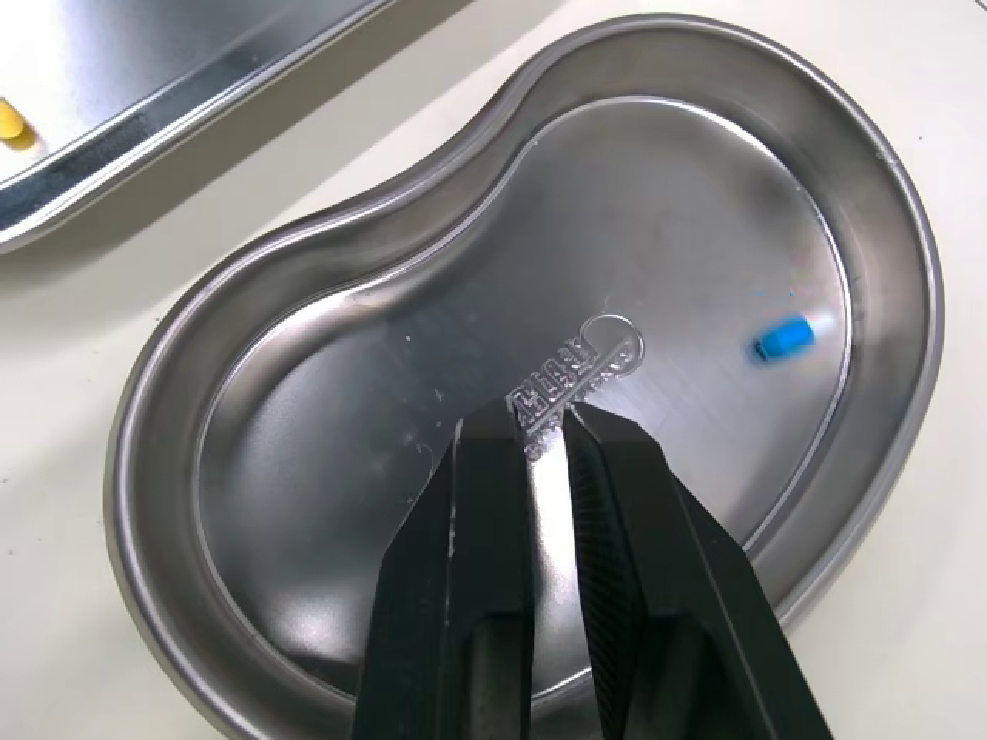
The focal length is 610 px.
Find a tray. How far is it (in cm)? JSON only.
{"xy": [670, 188], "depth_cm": 14.8}
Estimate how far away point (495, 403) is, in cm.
9.9
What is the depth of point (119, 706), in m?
0.11
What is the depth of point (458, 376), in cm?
13.0
